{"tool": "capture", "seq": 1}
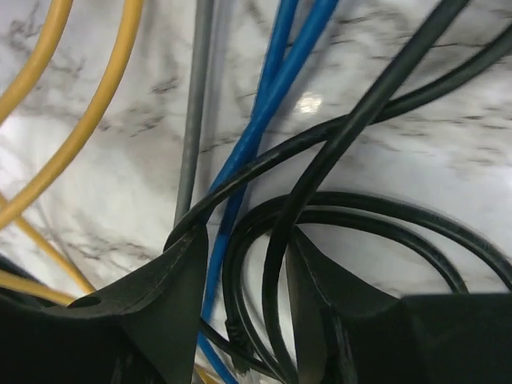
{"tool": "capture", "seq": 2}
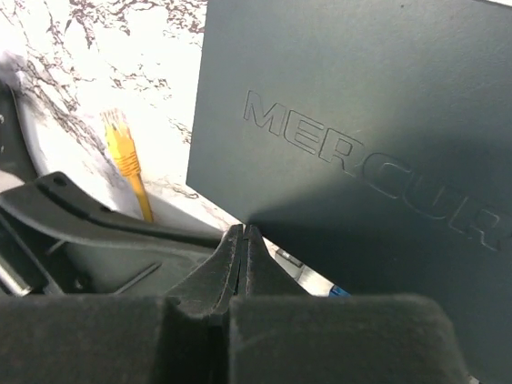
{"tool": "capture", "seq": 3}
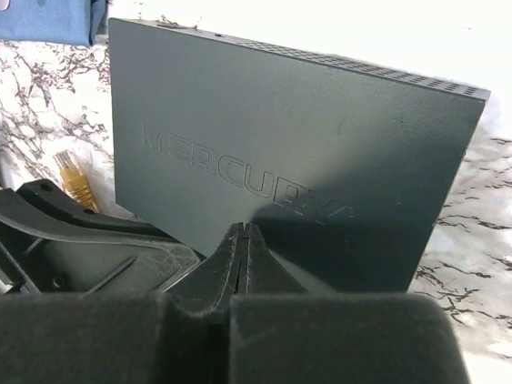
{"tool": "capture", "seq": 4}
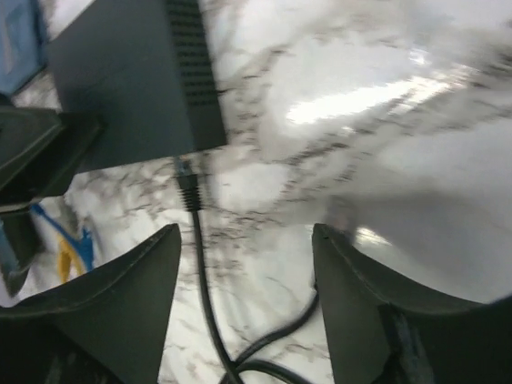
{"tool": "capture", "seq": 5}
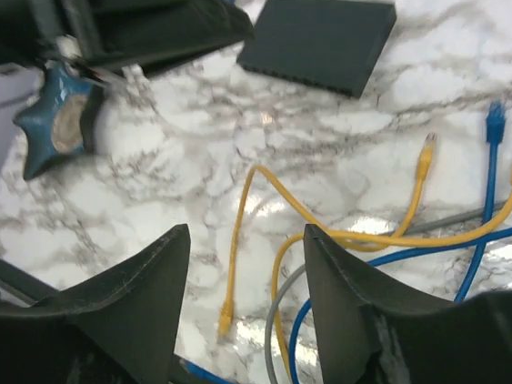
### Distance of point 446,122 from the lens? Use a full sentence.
Seen from the camera, point 446,122 lies at a depth of 32.4 centimetres.

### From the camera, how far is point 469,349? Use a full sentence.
Point 469,349 sits 3.8 centimetres from the camera.

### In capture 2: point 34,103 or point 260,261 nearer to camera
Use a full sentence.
Measured from the camera, the closer of point 34,103 and point 260,261 is point 260,261.

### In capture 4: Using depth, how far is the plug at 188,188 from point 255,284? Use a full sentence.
Taking depth into account, the plug at 188,188 and point 255,284 are 6.8 centimetres apart.

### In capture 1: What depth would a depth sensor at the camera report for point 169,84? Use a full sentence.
From where the picture was taken, point 169,84 is about 14.7 centimetres away.

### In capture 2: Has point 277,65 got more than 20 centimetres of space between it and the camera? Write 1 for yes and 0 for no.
0

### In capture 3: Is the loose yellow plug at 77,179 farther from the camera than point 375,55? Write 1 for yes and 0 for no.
1

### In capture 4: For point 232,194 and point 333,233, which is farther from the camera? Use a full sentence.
Of the pair point 232,194 and point 333,233, the one farther out is point 232,194.

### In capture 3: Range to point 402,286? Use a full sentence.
From the lens, point 402,286 is about 11.9 centimetres away.

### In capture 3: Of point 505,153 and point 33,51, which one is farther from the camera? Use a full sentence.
Between point 33,51 and point 505,153, the more distant from the lens is point 33,51.

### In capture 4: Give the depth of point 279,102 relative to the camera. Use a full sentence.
The picture puts point 279,102 at a depth of 16.8 centimetres.

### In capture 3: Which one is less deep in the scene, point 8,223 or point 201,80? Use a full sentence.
Of point 8,223 and point 201,80, the shallower in depth is point 201,80.

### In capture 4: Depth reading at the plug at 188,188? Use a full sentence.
The plug at 188,188 is at a depth of 20.5 centimetres.

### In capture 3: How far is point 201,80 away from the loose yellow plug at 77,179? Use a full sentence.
A string stretched from point 201,80 to the loose yellow plug at 77,179 would measure 16.5 centimetres.

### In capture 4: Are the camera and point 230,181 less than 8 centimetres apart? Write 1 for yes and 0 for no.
0

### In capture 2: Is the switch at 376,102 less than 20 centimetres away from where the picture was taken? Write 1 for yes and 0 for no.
1

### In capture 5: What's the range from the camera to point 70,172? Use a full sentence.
The distance between the lens and point 70,172 is 57.4 centimetres.

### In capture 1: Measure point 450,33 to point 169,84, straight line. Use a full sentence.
distance from point 450,33 to point 169,84 is roughly 10.3 centimetres

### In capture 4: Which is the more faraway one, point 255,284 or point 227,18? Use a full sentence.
As for point 255,284 and point 227,18, the farther away is point 255,284.

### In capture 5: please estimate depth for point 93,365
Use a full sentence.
In camera coordinates, point 93,365 has a depth of 6.4 centimetres.

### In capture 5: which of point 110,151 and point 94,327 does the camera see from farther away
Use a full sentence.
Seen from the camera, of point 110,151 and point 94,327 the further one is point 110,151.

